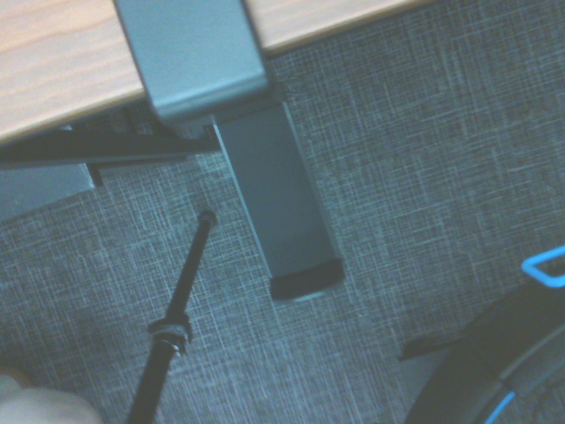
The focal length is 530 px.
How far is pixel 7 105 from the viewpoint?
0.568ft

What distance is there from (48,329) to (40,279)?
100mm

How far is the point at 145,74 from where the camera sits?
168 mm

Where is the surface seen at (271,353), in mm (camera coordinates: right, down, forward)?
(-23, 284, 1040)

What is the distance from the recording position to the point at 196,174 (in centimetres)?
99.2

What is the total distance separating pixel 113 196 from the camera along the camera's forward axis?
1.008m

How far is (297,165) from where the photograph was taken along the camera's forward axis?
29.2 centimetres

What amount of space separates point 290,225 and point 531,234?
825mm

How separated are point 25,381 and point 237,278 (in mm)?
465

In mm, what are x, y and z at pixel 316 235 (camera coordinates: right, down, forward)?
(18, 15, 295)

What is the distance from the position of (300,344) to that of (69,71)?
0.924m

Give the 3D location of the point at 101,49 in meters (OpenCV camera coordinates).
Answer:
(-0.057, -0.050, 0.170)

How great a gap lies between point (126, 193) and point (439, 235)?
58.7 cm

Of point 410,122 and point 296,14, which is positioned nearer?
point 296,14

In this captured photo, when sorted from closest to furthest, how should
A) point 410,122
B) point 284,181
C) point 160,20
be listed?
point 160,20
point 284,181
point 410,122

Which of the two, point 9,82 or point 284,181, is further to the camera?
point 284,181

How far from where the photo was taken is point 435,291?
1014 millimetres

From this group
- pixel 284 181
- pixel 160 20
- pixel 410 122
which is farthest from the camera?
pixel 410 122

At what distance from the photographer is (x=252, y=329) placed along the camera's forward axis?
1032 mm

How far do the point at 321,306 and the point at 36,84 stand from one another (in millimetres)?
894

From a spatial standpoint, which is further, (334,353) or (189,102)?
(334,353)

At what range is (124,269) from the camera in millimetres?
1028

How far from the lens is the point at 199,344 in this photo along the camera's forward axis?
103.8 centimetres
